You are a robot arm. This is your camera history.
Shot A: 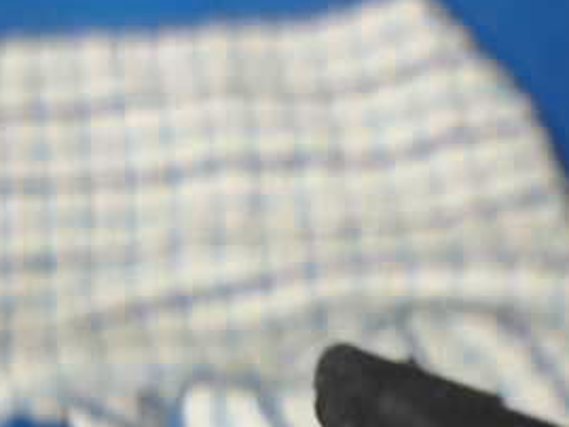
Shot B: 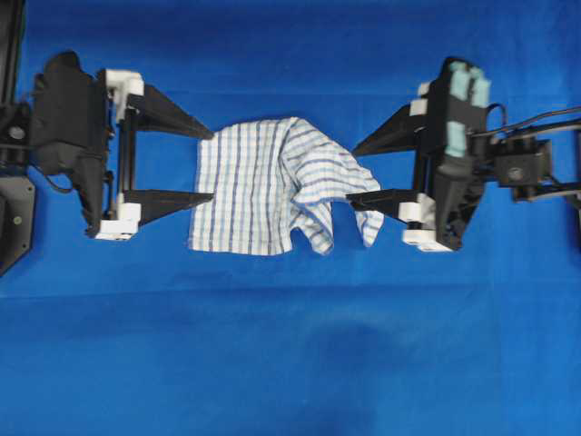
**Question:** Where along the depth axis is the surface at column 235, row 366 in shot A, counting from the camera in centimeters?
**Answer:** Approx. 36.1 cm

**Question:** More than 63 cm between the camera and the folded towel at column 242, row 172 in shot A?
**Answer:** No

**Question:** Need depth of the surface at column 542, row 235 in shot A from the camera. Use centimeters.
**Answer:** Approx. 38.4 cm

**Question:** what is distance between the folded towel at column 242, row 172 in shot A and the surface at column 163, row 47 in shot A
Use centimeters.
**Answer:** Approx. 4.9 cm

